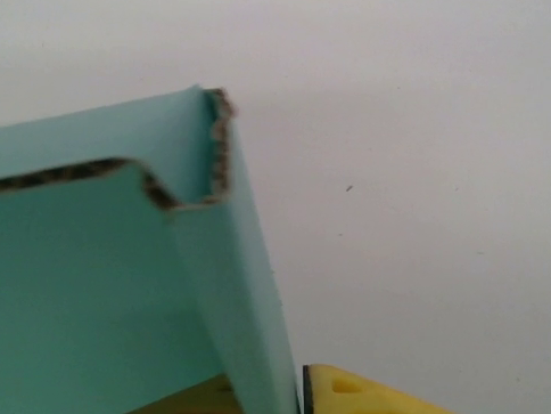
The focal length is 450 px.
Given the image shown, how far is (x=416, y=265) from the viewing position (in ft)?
0.65

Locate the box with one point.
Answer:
(60, 291)

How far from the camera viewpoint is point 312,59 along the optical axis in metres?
0.26

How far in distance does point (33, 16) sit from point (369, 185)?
9.27 inches

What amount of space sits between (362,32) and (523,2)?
0.342ft

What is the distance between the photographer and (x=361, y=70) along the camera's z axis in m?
0.25

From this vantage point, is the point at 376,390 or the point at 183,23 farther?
the point at 183,23

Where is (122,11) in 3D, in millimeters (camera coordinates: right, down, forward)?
(-96, -122, 284)

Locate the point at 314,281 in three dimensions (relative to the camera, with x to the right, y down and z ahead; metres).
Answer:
(0.018, 0.033, 0.199)

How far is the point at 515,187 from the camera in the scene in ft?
0.70

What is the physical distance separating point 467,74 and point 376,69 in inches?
2.01

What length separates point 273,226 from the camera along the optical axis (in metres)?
0.21

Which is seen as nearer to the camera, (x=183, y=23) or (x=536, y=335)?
(x=536, y=335)

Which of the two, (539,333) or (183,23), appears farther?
(183,23)

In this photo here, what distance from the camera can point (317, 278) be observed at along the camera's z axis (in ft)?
0.65

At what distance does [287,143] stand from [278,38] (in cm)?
7.6

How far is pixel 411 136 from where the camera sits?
0.758 feet

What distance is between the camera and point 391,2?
0.909 feet
